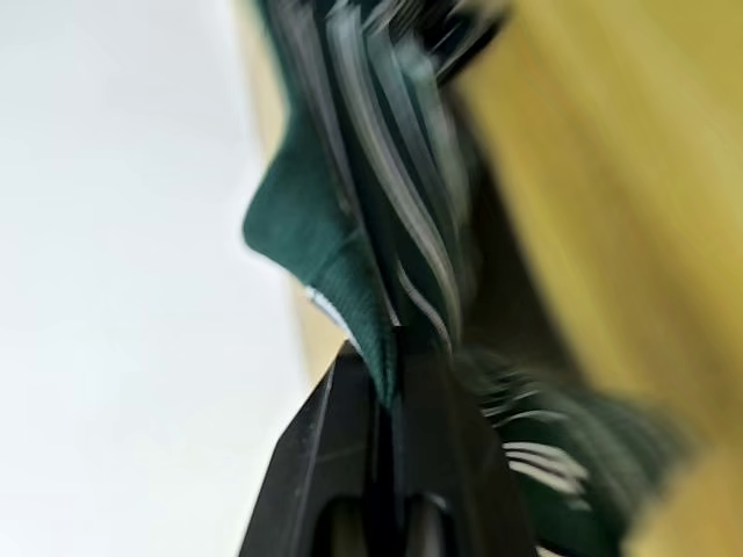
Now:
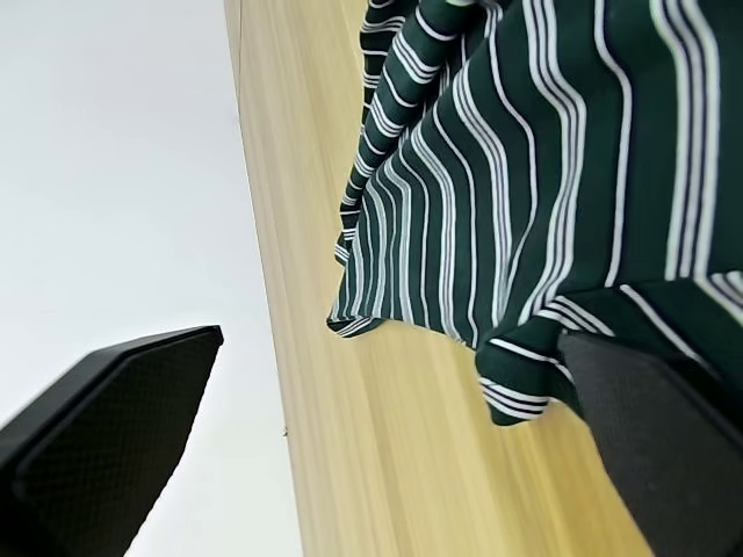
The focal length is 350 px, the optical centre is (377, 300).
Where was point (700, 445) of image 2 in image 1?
on the gripper
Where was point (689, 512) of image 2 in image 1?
on the gripper
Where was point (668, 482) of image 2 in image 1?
on the gripper
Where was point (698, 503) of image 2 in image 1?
on the gripper
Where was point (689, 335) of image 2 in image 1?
on the gripper
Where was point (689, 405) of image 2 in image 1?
on the gripper
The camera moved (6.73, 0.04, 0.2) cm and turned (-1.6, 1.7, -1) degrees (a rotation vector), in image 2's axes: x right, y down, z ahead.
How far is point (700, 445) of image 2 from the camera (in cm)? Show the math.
In image 1: it moves with the camera, so can't triangulate
Depth ≈ 5.1 cm
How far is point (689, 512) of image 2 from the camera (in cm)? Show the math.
In image 1: it moves with the camera, so can't triangulate
Depth ≈ 5.4 cm
